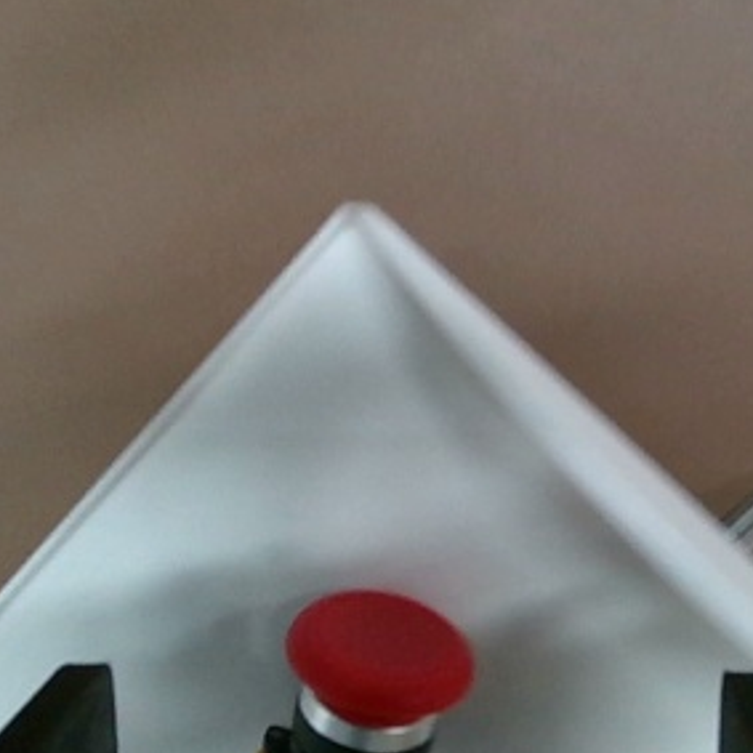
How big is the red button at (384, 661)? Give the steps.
Actual span ≈ 3.6 cm
Edge pixels: (319, 596), (438, 715)
Span in the image = √((438 - 319)² + (715 - 596)²) = 168 px
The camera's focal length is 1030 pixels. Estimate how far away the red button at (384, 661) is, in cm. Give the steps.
Distance = focal length · actual span / span in the image = 1030 · 3.6 / 168 = 22.1 cm
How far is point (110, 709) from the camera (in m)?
0.150
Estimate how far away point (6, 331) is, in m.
0.376
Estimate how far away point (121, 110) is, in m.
0.360
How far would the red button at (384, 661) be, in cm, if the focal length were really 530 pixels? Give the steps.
Distance = focal length · actual span / span in the image = 530 · 3.6 / 168 = 11.4 cm
